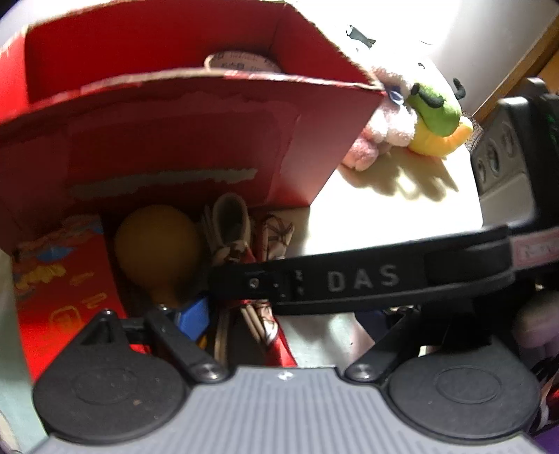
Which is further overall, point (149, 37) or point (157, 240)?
point (149, 37)

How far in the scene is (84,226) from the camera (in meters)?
0.129

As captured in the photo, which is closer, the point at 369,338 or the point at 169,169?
the point at 169,169

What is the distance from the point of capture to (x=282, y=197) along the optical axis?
210 mm

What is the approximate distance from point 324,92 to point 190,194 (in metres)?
0.106

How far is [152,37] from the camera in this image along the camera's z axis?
18.5 centimetres

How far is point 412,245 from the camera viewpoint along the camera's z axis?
0.215ft

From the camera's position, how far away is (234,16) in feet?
0.659

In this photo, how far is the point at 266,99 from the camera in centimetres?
11.5

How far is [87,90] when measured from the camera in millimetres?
71

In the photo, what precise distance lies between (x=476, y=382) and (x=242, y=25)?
0.327 metres

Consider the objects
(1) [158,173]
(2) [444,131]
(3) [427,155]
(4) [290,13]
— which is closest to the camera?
(1) [158,173]

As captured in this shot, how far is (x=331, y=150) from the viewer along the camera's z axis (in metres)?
0.172

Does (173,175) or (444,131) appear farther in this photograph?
(444,131)

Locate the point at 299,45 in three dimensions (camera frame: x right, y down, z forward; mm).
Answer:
(10, -176, 199)

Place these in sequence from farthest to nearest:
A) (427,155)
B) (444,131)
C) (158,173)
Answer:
1. (427,155)
2. (444,131)
3. (158,173)

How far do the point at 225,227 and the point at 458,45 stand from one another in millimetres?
1161

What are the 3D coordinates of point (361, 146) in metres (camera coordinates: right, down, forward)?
(0.076, -0.092, 0.259)

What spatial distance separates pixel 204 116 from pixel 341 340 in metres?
0.182

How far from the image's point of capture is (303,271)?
0.300ft

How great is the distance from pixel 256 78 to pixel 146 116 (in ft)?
0.172

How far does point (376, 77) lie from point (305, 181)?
0.159 m

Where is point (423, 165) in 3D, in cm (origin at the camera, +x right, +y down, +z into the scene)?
(20.0, -10.1, 34.6)
